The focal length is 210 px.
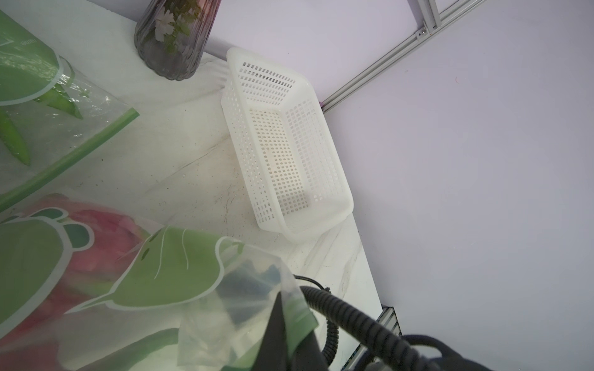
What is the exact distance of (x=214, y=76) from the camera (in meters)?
0.466

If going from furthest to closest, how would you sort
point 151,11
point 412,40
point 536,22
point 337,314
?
point 412,40, point 536,22, point 151,11, point 337,314

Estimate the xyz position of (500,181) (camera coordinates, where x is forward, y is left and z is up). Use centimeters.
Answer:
(54.9, -51.3, 0.9)

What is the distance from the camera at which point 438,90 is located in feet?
2.050

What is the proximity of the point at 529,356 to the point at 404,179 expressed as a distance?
48.9cm

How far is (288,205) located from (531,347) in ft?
2.193

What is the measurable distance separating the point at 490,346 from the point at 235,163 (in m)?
0.787

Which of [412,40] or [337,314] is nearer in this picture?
[337,314]

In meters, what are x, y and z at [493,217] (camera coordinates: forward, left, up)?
(0.559, -0.505, -0.077)

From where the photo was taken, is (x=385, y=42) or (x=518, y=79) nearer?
(x=518, y=79)

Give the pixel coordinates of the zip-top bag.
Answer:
(164, 265)

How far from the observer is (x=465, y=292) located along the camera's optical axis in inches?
23.73

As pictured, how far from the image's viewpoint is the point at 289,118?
593 millimetres

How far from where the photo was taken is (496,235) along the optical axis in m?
0.557

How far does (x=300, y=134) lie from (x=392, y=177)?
351 millimetres

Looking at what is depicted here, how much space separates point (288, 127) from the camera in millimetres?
593

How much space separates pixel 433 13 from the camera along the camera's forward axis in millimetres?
547

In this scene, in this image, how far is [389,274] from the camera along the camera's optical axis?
733mm
